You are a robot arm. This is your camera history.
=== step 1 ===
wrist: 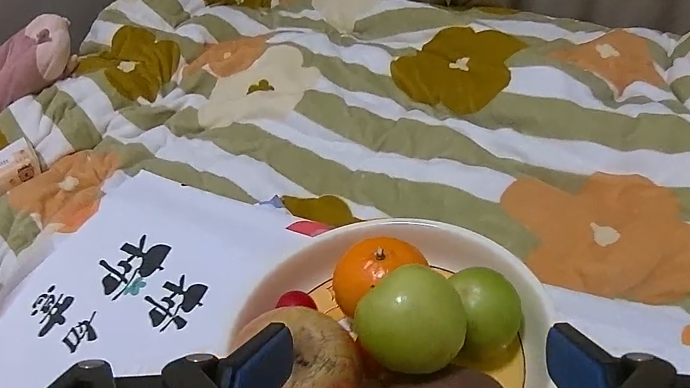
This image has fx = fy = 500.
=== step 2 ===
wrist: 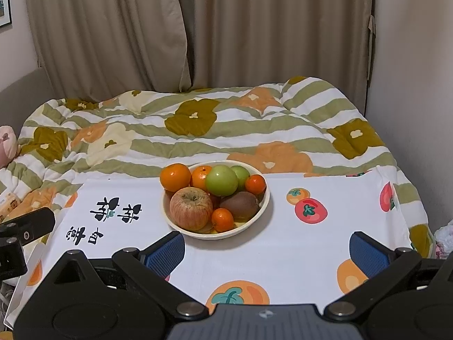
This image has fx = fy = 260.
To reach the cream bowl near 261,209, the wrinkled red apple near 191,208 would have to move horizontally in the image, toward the right.
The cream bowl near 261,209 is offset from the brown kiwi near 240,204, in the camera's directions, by 3 centimetres to the right, 1 centimetre down and 0 centimetres back.
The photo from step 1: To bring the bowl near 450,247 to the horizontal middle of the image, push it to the left.
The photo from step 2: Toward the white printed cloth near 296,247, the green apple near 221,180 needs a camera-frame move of 12 centimetres to the right, 11 centimetres down and 2 centimetres back.
